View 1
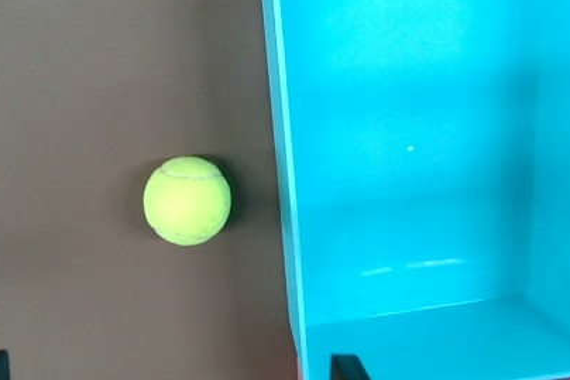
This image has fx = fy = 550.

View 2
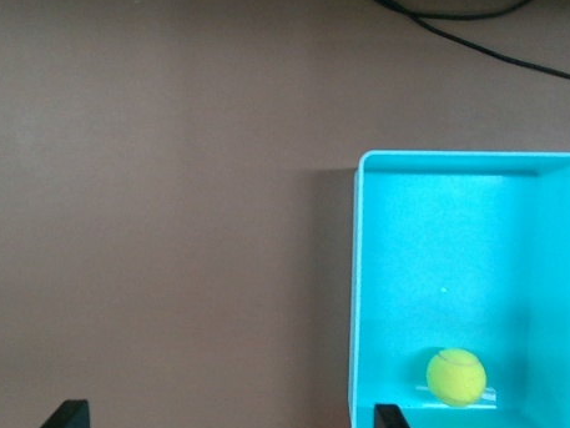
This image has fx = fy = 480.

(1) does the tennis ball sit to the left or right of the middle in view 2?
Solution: right
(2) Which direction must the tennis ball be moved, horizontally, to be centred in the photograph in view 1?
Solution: right
